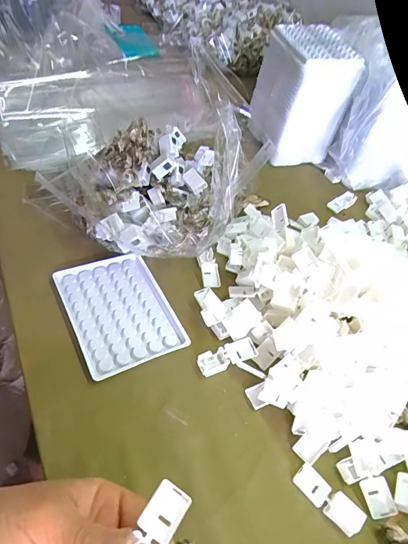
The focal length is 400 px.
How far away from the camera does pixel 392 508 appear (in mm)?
304

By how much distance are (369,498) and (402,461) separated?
0.045 metres

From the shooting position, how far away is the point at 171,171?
1.462 ft

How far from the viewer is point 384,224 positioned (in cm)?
53.8

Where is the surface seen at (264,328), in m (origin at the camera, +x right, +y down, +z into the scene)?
(0.058, 0.054, 0.380)

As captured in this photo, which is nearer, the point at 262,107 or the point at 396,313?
the point at 396,313

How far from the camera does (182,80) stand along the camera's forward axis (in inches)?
25.55

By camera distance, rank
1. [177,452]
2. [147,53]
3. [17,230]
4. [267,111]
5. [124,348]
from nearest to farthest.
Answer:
[177,452]
[124,348]
[17,230]
[267,111]
[147,53]

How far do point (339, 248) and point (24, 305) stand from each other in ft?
0.999

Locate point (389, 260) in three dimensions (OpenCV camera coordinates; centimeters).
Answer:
(18.3, -1.2, 39.2)

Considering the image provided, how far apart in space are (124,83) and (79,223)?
31.2cm

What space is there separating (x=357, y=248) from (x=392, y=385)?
0.419 feet

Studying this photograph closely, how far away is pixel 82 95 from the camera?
61.3cm

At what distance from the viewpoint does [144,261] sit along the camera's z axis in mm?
436

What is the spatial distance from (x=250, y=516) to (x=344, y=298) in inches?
7.61

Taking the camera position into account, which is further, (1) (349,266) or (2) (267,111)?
(2) (267,111)

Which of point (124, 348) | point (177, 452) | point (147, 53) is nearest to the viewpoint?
point (177, 452)

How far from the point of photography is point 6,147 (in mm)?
539

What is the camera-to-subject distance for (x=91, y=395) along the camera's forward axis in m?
0.326

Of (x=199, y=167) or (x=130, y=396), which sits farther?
(x=199, y=167)

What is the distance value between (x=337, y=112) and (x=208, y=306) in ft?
1.240

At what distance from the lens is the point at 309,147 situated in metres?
0.609

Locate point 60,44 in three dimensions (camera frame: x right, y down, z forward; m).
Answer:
(-0.249, -0.395, 0.690)
